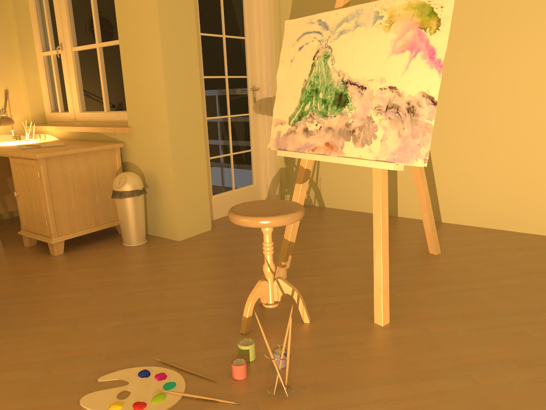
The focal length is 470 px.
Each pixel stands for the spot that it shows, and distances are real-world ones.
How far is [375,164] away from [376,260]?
44 cm

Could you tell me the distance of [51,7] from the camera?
164 inches

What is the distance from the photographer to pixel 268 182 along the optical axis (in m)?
4.57

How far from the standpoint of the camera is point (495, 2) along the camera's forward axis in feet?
10.4

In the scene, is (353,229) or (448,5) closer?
(448,5)

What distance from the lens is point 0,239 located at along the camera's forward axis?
3.59m

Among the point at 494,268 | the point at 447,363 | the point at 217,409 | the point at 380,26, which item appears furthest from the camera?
the point at 494,268

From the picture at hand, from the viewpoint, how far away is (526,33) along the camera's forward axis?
312 centimetres

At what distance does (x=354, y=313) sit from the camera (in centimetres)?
229

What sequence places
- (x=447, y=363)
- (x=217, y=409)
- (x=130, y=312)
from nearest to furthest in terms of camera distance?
(x=217, y=409) → (x=447, y=363) → (x=130, y=312)

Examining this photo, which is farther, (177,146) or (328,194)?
(328,194)

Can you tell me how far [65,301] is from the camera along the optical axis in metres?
2.57

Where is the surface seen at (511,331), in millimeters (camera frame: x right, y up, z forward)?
(1039, -551, 2059)

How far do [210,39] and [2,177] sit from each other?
2.24 meters

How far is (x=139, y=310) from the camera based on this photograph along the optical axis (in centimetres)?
242

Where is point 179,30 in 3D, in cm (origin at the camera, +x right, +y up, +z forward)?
(-66, 122, 332)

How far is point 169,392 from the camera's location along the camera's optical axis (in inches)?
67.8

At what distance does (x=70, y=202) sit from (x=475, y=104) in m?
2.99

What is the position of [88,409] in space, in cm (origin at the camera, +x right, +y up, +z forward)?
(-65, -72, 166)

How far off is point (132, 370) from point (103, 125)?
2605 millimetres

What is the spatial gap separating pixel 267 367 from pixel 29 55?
4041 millimetres

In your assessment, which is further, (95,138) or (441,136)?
(95,138)

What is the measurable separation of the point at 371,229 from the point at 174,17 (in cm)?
210
